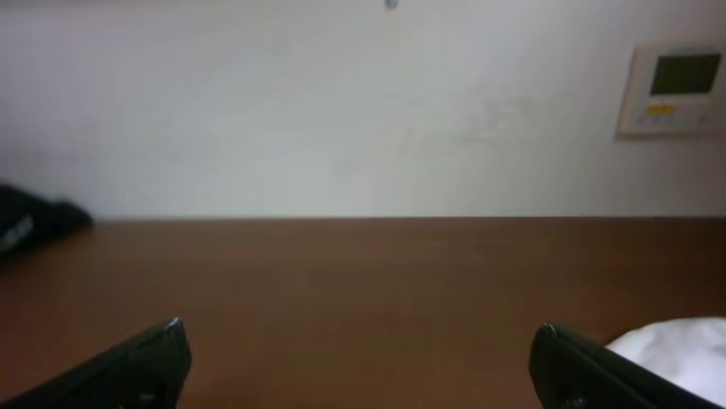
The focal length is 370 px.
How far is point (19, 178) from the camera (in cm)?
68.3
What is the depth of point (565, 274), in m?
0.47
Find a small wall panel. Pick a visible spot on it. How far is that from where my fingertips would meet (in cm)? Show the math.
Where the fingertips would meet: at (358, 338), depth ≈ 9.5 cm
Small wall panel: at (672, 89), depth ≈ 53.0 cm
Ahead = object depth - fingertip depth = 53.0 - 9.5 = 43.5 cm
Right of the fingertips ≈ 45.5 cm
Down from the fingertips ≈ -20.0 cm
Total distance = √(ahead² + right² + down²) = √(43.5² + 45.5² + (-20.0)²) = 66.0 cm
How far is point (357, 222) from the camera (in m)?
0.63
